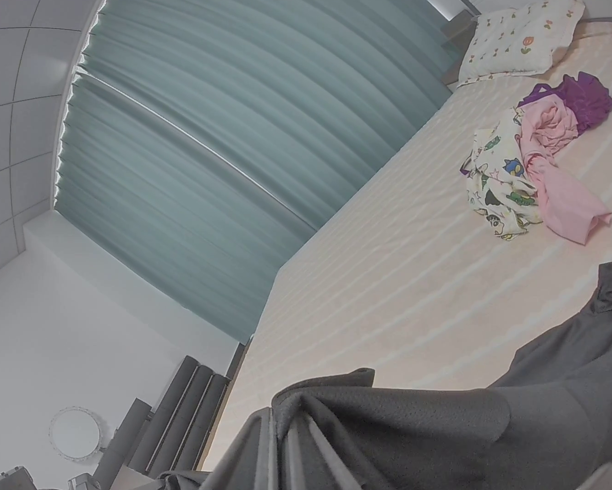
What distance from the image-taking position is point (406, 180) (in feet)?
2.905

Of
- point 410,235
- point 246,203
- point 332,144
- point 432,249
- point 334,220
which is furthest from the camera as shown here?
point 246,203

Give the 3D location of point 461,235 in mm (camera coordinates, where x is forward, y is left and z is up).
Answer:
(463, -327, 29)

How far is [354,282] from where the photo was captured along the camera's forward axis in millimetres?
702

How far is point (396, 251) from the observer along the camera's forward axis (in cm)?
63.2

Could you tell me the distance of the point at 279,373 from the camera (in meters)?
0.660

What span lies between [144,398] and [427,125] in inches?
116.06

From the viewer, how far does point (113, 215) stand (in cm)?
188.7

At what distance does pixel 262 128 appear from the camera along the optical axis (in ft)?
5.025

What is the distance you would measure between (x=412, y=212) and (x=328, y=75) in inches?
45.90

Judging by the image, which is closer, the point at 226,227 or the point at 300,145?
the point at 300,145

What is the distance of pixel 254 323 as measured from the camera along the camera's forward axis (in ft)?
7.917

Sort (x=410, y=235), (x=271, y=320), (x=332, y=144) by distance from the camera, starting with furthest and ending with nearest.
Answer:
1. (x=332, y=144)
2. (x=271, y=320)
3. (x=410, y=235)

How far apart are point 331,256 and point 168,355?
2.054 meters

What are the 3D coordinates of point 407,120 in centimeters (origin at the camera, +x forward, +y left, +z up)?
(143.6, -65.8, 80.7)

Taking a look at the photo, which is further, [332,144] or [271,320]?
[332,144]

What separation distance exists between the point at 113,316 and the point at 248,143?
2.076 metres

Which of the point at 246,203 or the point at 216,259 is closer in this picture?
the point at 246,203

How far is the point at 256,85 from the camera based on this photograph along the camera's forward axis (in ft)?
4.590

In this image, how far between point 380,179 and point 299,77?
853 millimetres

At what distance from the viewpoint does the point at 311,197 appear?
173.1cm

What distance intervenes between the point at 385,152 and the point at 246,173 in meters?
0.963

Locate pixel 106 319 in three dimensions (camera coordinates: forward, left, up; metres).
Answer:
(1.761, 1.977, -0.668)
